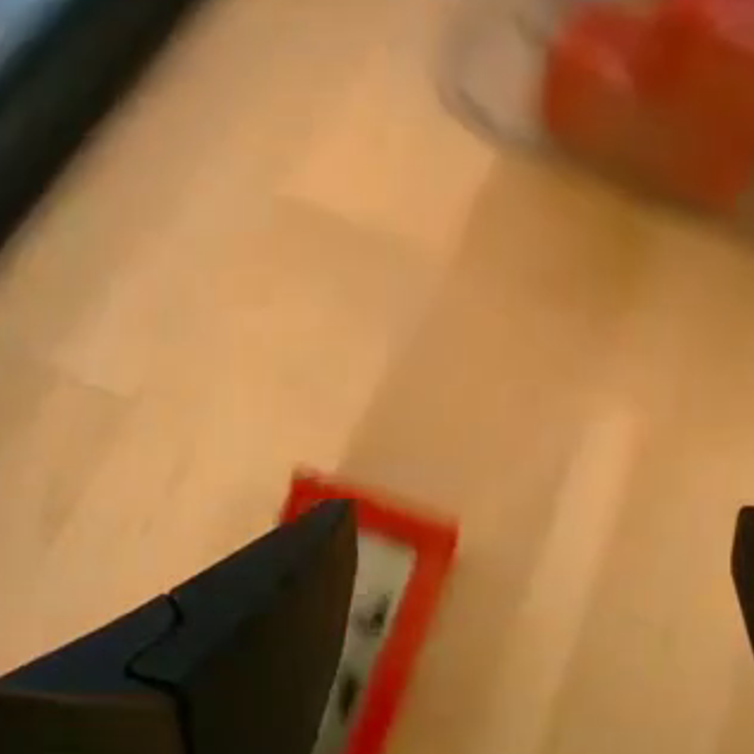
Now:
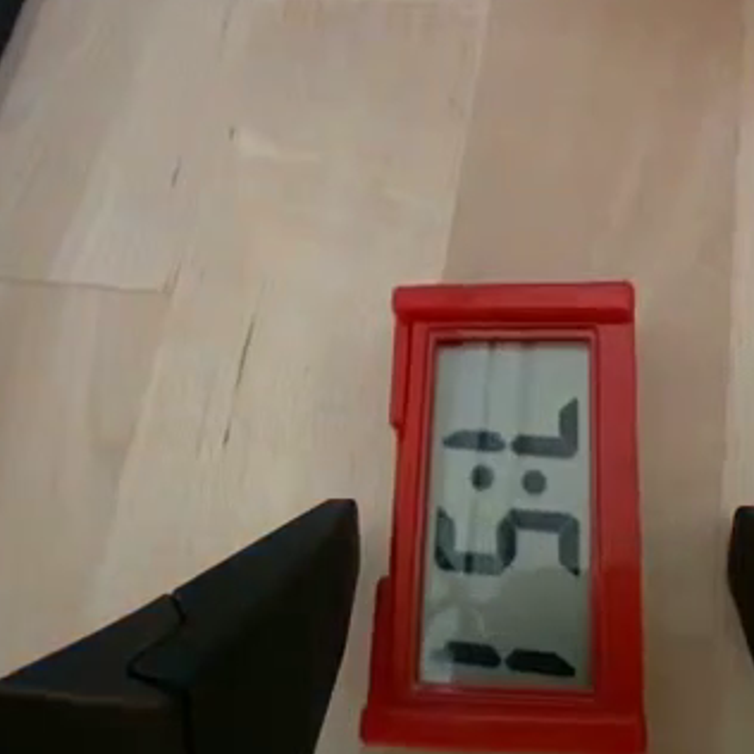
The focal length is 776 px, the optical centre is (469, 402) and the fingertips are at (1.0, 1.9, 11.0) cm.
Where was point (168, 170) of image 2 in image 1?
[165, 307]
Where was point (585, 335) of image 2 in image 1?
[415, 547]
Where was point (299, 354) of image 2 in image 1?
[215, 486]
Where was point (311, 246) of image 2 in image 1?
[250, 406]
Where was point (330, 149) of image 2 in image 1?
[294, 330]
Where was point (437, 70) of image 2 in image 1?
[392, 298]
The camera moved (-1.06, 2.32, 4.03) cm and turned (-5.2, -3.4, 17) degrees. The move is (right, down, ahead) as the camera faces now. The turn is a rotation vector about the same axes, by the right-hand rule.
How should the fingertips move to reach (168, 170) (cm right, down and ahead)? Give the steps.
Match in image 1: (165, 307)
Lens distortion: small
With the camera's turn undone = (165, 307) rotated by (5.2, 3.4, -17) degrees = (189, 324)
Parallax in y = 324 - 170 = 154 px
Pixels from centre = 324 - 402 = -78 px
Depth = (focal length * move down - pixels from centre * move ahead) / parallax = (776 * 2.32 - (-78) * 4.03) / 154 = (1800.32 - (-314.34)) / 154 = 2114.66 / 154 = 13.7 cm
Right of the camera = (x - centre x) * depth / focal length = (168 - 469) * 13.7 / 776 = -5.3 cm
Down from the camera = (y - centre y) * depth / focal length = (170 - 402) * 13.7 / 776 = -4.1 cm
From the fingertips = (right, down, depth) - fingertips = (-5.3, -4.1, 13.7) - (1.0, 1.9, 11.0) = (-6.3, -6.0, 2.7) cm
Is that point where the fingertips would close? no
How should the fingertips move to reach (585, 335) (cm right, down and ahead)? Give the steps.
Match in image 1: (415, 547)
Lens distortion: small
With the camera's turn undone = (415, 547) rotated by (5.2, 3.4, -17) degrees = (495, 479)
Parallax in y = 479 - 335 = 144 px
Pixels from centre = 479 - 402 = 77 px
Depth = (focal length * move down - pixels from centre * move ahead) / parallax = (776 * 2.32 - 77 * 4.03) / 144 = (1800.32 - 310.31) / 144 = 1490.01 / 144 = 10.3 cm
Right of the camera = (x - centre x) * depth / focal length = (585 - 469) * 10.3 / 776 = 1.5 cm
Down from the camera = (y - centre y) * depth / focal length = (335 - 402) * 10.3 / 776 = -0.9 cm
From the fingertips = (right, down, depth) - fingertips = (1.5, -0.9, 10.3) - (1.0, 1.9, 11.0) = (0.5, -2.8, -0.7) cm
Is that point where the fingertips would close? no
